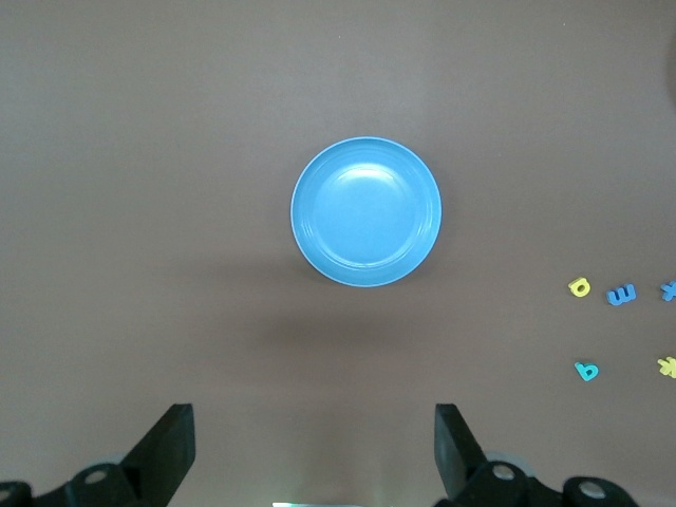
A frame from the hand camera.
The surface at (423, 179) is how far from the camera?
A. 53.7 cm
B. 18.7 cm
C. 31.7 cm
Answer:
A
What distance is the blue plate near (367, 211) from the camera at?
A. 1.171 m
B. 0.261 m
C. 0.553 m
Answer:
C
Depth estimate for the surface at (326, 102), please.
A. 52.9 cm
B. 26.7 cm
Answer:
A
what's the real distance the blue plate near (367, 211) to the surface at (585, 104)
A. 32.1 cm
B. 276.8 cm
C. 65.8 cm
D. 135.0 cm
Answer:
A
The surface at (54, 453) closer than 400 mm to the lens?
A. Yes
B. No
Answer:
B
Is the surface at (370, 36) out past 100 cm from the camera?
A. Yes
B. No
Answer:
B
